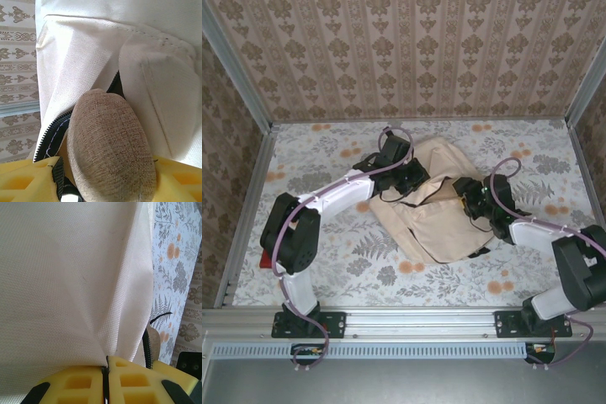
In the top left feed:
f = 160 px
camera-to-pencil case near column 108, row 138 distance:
7 centimeters.
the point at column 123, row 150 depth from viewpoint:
7 centimeters.
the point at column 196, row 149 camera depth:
11 centimeters.
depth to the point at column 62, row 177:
9 centimeters.
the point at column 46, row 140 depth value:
11 centimeters.
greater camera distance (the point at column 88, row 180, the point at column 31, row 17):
The point at column 31, row 17.
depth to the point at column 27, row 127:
79 centimeters.
